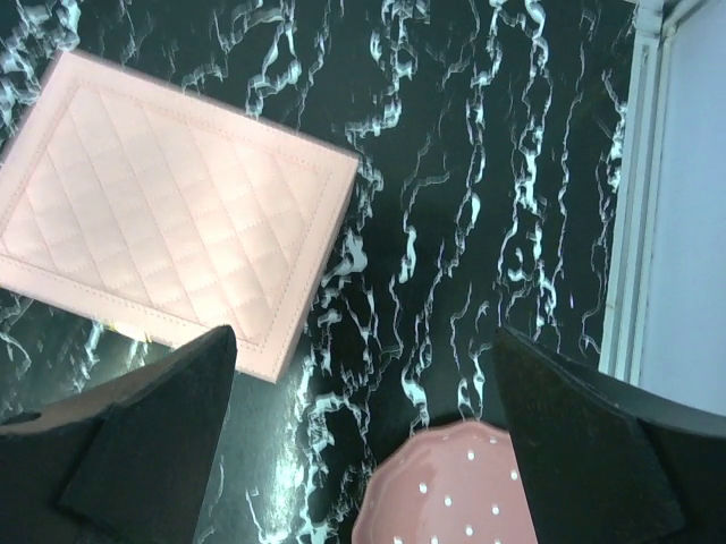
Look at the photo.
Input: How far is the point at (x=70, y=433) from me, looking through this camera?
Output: 66 millimeters from the camera.
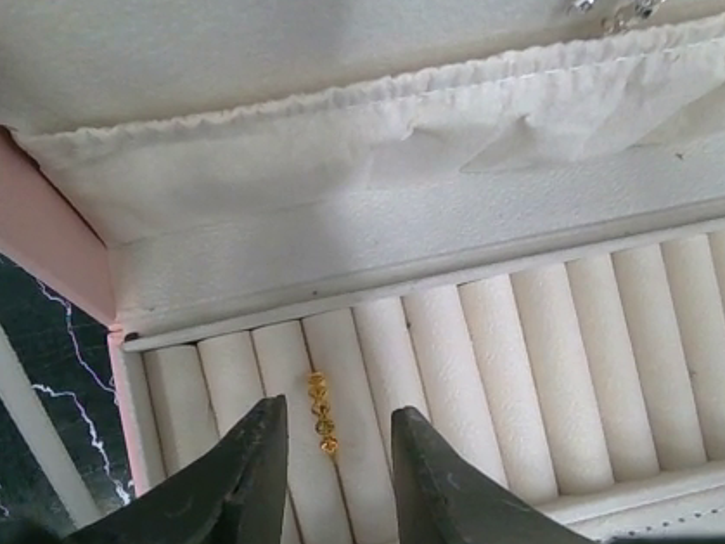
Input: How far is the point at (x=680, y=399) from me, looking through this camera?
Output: 175 millimeters from the camera.
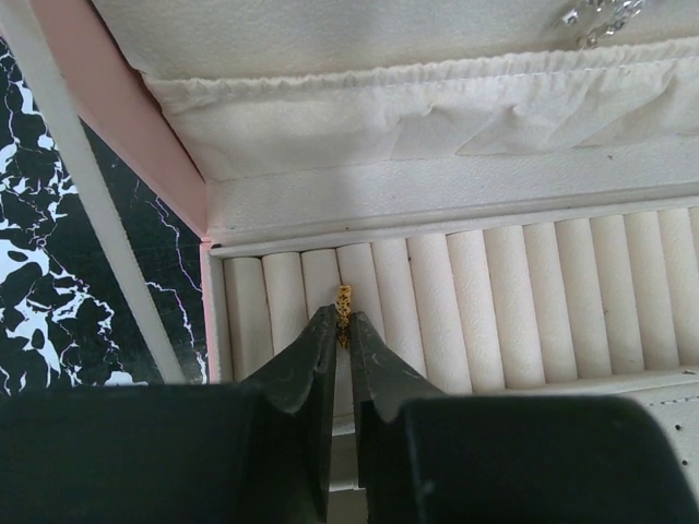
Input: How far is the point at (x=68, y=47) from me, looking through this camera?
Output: 70 millimeters from the camera.
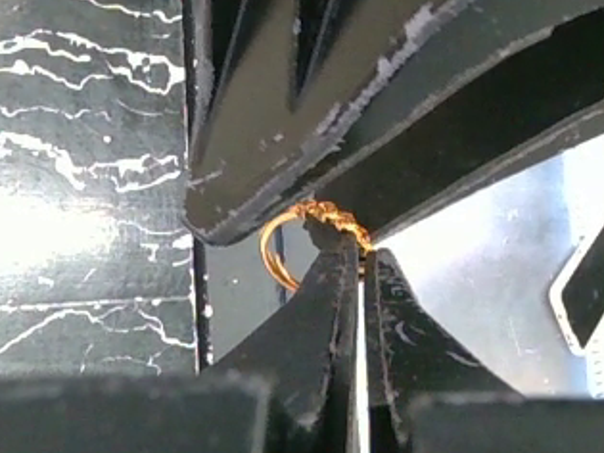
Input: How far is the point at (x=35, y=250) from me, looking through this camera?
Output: 409 millimeters from the camera.
